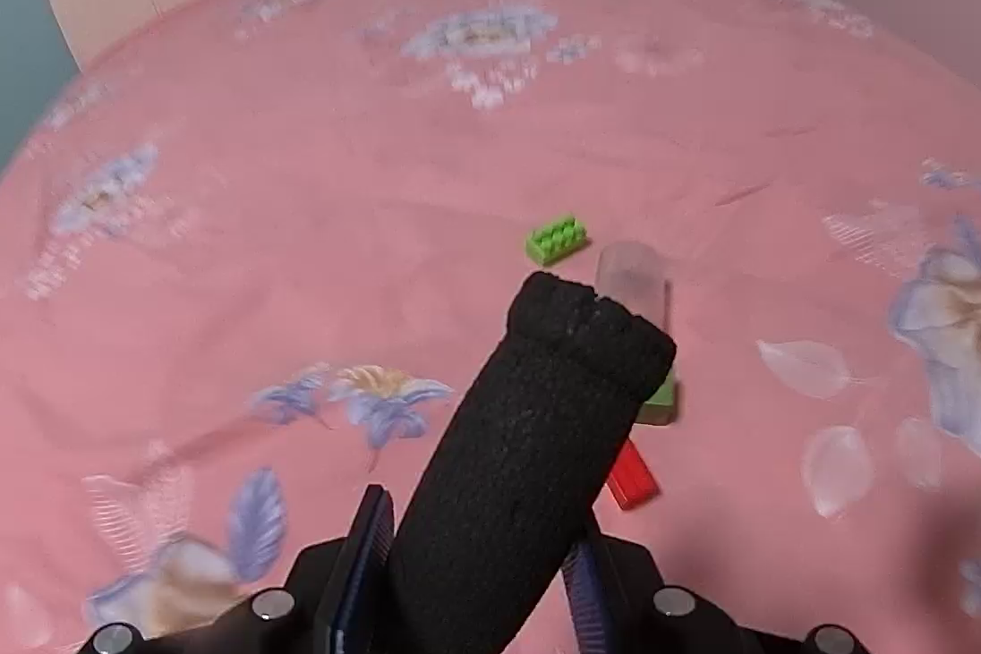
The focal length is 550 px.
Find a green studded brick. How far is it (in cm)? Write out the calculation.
Pixel: (556, 239)
Edges: (527, 256), (586, 227)
Apparent size = √((586 − 527)² + (256 − 227)²) = 66 px
True size ≈ 5.0 cm
Distance = focal length × true size / apparent size = 550 × 5.0 / 66 = 41.7 cm
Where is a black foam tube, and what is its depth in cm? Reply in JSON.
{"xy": [527, 486], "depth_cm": 9.0}
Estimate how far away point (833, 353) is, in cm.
31.4
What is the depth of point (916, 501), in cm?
24.5
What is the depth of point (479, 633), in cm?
9.1
